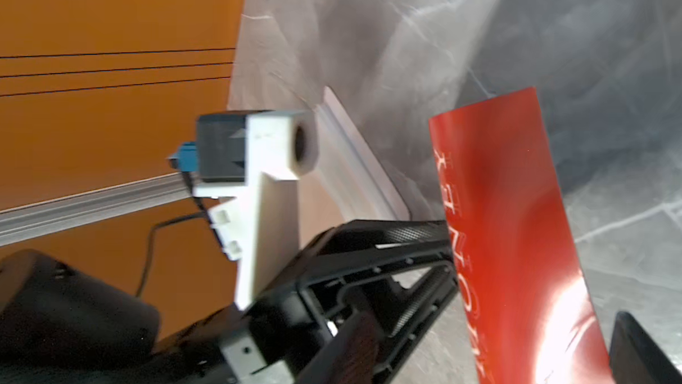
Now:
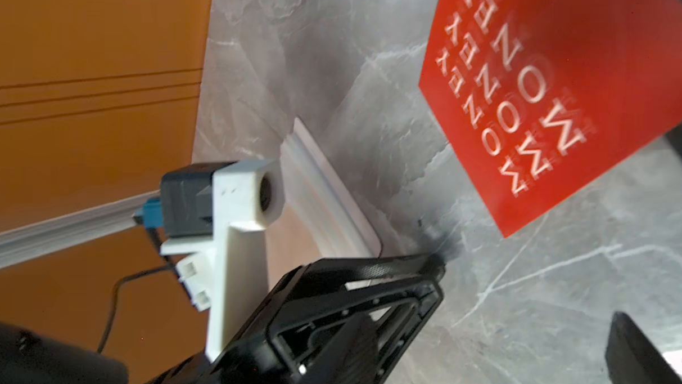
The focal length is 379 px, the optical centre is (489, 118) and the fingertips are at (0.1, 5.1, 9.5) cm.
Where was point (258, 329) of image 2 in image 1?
[288, 280]
